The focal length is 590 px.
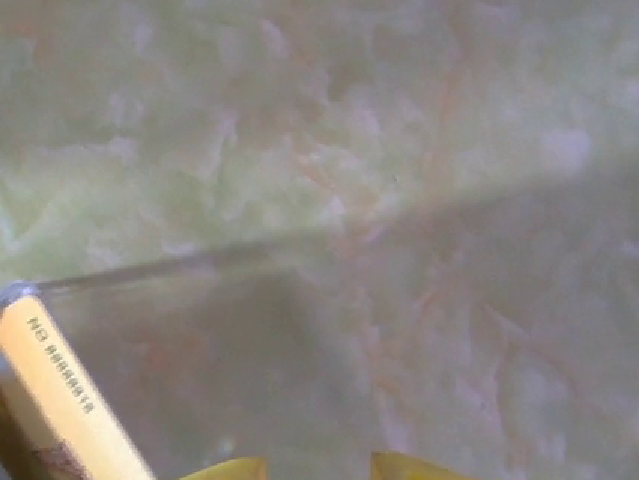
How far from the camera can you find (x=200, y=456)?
0.200 m

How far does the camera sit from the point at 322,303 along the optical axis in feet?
0.683

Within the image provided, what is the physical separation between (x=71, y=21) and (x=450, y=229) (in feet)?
0.484

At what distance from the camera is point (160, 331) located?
0.196 meters

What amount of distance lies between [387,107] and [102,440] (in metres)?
0.143

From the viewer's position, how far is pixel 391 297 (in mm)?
214

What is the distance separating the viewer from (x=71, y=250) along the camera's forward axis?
0.189m

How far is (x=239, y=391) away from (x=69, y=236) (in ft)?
0.253

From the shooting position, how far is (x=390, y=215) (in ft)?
0.697

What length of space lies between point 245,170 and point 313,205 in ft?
0.087

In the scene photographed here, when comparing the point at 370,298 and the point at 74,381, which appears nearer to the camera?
the point at 74,381

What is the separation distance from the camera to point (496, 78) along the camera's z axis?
0.220m

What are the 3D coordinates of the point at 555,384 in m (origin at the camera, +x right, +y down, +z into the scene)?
(0.093, 0.057, 0.230)

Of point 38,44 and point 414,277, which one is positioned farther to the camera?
point 414,277

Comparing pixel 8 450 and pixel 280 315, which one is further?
pixel 280 315

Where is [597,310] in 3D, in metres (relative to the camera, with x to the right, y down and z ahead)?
(0.110, 0.028, 0.232)

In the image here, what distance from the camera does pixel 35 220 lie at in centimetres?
18.6
